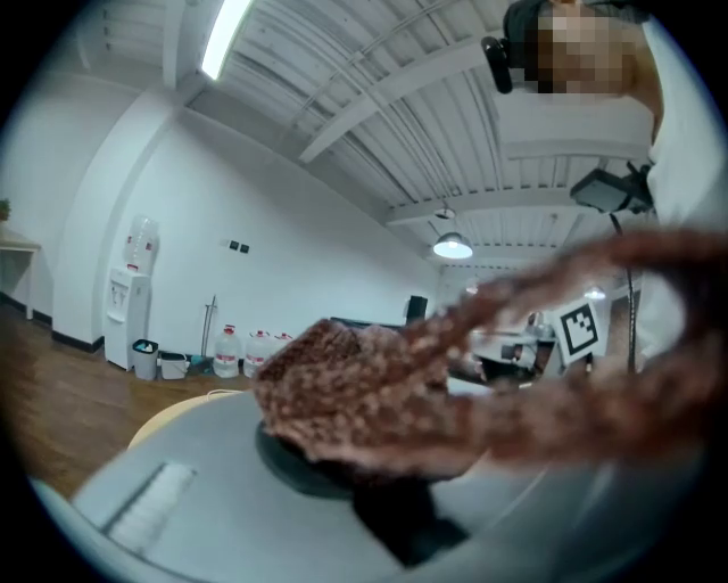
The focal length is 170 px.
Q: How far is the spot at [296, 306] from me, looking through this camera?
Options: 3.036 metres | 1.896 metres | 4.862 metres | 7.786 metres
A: 1.896 metres
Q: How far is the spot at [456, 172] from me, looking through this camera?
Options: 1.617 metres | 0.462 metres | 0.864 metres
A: 1.617 metres
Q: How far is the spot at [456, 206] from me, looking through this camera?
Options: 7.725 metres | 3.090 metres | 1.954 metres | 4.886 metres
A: 1.954 metres
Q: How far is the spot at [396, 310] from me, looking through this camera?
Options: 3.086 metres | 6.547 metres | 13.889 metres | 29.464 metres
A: 3.086 metres
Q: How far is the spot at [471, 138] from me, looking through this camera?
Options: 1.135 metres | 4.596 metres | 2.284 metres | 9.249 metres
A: 1.135 metres
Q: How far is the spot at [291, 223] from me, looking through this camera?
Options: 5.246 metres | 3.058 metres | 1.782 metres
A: 1.782 metres
